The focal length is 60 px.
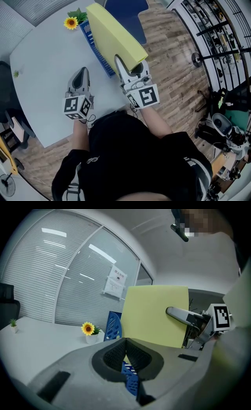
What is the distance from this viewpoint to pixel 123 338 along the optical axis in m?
0.10

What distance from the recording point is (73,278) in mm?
499

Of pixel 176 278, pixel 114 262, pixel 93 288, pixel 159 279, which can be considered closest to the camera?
pixel 93 288

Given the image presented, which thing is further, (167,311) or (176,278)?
(176,278)

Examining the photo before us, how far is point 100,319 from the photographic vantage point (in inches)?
32.64

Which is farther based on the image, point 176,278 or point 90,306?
point 176,278

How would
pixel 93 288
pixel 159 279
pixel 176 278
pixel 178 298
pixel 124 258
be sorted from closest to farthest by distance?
1. pixel 178 298
2. pixel 93 288
3. pixel 124 258
4. pixel 176 278
5. pixel 159 279

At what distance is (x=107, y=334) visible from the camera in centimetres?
26.4

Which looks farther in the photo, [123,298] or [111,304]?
[123,298]

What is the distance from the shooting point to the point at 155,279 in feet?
6.37

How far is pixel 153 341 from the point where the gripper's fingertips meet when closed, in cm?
10.1

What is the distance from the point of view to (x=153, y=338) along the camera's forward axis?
0.519ft

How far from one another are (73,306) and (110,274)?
0.65 meters

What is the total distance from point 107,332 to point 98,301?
623mm

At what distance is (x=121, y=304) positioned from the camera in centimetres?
105.5

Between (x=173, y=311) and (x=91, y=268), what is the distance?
908 mm

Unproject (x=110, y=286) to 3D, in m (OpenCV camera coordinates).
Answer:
(-0.219, -0.343, 0.832)

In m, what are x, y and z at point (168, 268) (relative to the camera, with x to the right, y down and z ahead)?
(1.645, -1.575, 1.716)

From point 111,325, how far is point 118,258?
43.50 inches

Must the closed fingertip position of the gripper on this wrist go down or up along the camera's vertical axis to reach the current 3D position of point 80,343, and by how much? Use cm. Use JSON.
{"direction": "down", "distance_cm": 21.4}

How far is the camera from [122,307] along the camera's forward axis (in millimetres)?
1094

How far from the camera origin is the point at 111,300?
35.81 inches

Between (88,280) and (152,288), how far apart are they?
763mm

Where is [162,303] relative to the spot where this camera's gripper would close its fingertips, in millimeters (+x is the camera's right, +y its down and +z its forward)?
(109, -72, 59)

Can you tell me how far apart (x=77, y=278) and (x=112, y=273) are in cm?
50.0

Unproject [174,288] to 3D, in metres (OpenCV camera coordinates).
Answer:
(0.160, -0.068, 0.153)

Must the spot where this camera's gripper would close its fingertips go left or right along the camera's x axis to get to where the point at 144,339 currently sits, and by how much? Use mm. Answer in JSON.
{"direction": "right", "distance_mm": 53}
